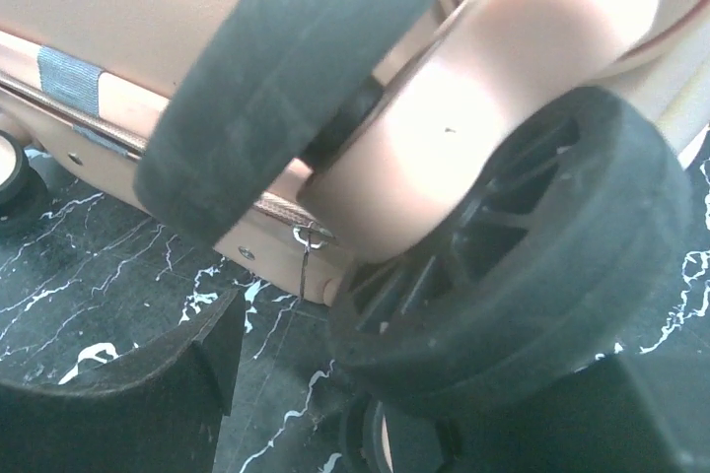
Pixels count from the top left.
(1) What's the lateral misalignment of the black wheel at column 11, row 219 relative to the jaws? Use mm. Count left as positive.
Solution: 196
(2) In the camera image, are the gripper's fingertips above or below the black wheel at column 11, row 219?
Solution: below
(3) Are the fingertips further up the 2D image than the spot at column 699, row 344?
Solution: yes
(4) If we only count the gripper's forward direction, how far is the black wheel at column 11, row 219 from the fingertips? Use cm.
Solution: 11.2
